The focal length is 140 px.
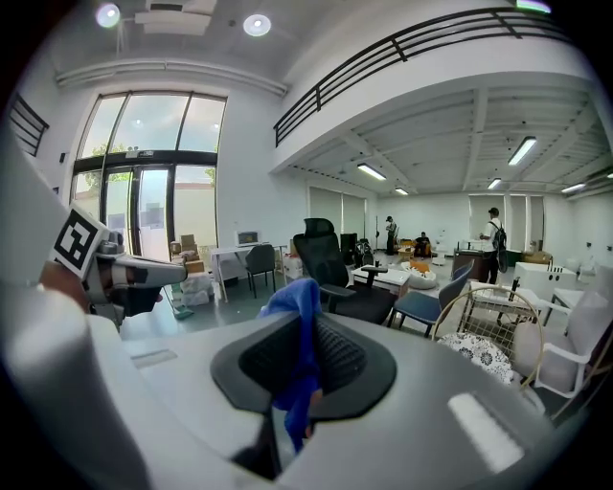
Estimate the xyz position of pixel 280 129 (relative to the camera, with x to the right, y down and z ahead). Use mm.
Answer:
(-712, -2683, 2862)

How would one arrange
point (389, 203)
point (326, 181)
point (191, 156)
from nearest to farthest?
point (191, 156) → point (326, 181) → point (389, 203)

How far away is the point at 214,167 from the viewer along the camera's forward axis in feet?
8.611

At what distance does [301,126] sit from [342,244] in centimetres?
338.5

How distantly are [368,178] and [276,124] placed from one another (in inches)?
121.47

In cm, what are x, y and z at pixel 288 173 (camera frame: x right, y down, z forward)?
(-54.2, -175.3, 340.7)

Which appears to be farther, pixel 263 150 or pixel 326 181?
pixel 326 181

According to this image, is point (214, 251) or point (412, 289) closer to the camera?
point (214, 251)

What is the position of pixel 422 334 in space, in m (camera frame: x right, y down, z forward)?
(1.066, 0.865, 1.034)

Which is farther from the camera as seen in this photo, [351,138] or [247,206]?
[247,206]

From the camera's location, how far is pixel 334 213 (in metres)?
4.721

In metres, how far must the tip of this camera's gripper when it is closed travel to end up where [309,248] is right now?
1.074

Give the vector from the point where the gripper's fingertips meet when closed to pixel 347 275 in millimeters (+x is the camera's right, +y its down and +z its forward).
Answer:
(351, 243, 1207)

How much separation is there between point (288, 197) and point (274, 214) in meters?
0.592

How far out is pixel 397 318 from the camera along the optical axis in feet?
4.436

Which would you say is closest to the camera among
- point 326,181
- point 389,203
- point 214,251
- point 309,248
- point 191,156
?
point 309,248

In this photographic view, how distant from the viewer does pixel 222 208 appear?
8.647 feet

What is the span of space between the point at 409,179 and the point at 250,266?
5.049 meters

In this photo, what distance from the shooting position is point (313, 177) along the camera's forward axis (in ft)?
12.777

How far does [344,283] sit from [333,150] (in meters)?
2.592

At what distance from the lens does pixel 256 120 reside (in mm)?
2690

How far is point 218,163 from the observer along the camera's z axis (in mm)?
2449

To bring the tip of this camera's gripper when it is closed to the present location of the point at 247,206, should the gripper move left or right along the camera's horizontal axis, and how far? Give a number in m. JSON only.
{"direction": "left", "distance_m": 1.339}

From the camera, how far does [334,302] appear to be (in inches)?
33.28

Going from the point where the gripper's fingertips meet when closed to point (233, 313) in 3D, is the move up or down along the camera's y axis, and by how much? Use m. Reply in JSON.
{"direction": "down", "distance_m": 0.826}

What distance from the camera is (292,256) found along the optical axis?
10.122 ft

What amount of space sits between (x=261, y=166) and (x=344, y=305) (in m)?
3.268
